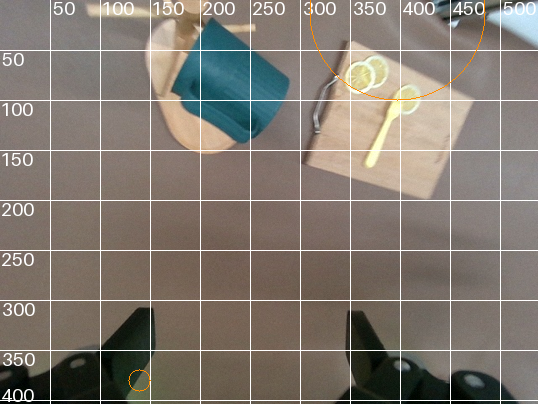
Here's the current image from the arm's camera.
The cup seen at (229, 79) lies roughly 7.0 inches from the fingertips.
